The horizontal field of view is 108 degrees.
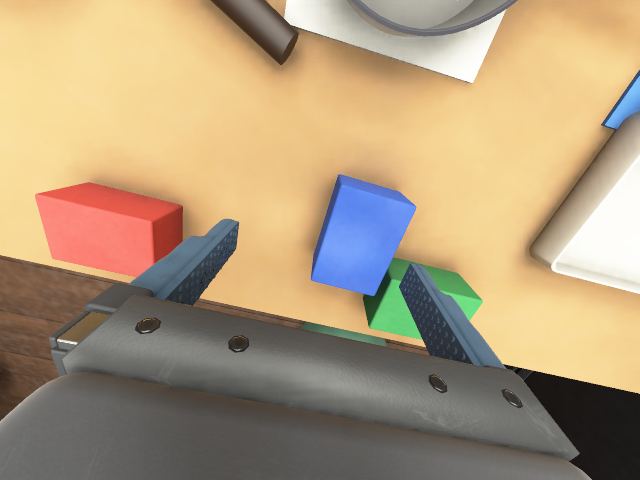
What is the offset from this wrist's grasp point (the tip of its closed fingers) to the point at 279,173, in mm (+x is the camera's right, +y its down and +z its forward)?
(-38, -68, 52)

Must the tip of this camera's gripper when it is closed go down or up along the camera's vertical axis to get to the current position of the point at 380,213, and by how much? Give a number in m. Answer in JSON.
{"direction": "up", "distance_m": 0.029}

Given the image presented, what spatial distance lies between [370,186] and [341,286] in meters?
0.09

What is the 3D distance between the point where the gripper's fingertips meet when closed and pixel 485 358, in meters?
0.09

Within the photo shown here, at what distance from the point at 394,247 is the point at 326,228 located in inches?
2.16

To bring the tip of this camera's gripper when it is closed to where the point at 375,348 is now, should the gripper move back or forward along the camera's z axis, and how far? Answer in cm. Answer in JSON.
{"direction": "back", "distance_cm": 8.8}

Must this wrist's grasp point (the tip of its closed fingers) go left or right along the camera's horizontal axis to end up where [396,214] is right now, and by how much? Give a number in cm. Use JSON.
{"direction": "right", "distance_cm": 5.3}

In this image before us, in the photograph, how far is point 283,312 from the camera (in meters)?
0.27

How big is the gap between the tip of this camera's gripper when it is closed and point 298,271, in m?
0.10

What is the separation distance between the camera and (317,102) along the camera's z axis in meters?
0.18

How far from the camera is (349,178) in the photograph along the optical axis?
194 mm

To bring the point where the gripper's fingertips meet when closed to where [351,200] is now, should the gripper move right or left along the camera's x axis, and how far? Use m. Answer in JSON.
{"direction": "right", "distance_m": 0.020}

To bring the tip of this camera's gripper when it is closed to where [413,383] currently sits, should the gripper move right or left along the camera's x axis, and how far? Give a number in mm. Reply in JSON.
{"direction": "right", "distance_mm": 21}

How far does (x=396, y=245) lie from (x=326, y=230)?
0.06 m

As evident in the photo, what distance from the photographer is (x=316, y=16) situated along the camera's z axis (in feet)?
0.52

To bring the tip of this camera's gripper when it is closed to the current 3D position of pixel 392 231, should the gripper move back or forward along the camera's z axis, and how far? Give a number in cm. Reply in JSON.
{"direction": "forward", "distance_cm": 2.4}

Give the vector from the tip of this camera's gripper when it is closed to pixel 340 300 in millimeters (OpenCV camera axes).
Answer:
(21, 58, 110)

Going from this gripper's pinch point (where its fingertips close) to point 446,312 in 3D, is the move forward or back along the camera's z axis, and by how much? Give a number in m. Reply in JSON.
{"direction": "back", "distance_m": 0.040}

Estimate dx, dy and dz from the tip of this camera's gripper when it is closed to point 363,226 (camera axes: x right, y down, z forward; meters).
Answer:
(0.030, -0.020, 0.023)

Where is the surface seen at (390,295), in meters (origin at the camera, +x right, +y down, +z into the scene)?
(0.061, 0.048, 0.202)
